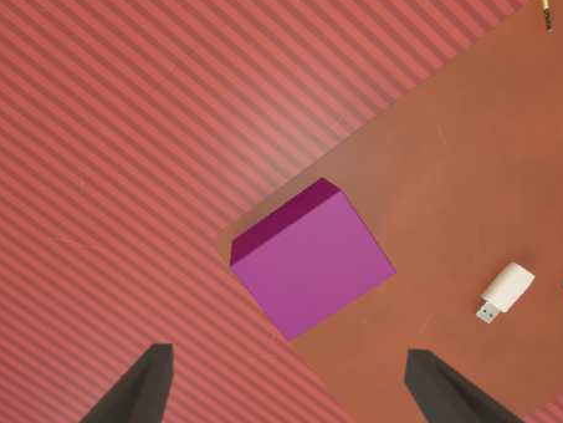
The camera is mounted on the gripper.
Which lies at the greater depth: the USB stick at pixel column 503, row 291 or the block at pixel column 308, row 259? The USB stick is more distant.
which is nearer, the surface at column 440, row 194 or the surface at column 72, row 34 the surface at column 72, row 34
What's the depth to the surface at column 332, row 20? Maybe 0.26 meters.
